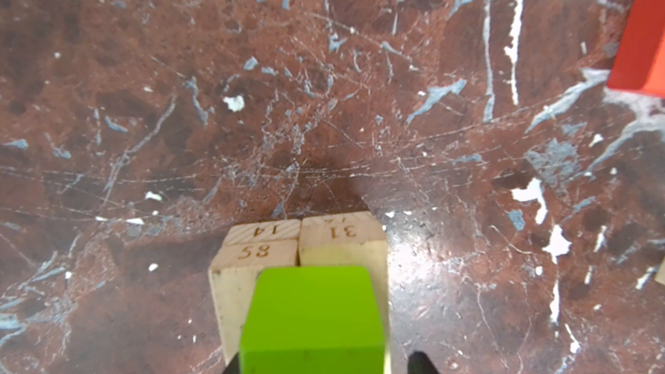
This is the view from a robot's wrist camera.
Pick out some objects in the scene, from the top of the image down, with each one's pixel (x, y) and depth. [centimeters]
1. wooden block: [286, 229]; 11.4 cm
2. wooden block: [233, 273]; 9.5 cm

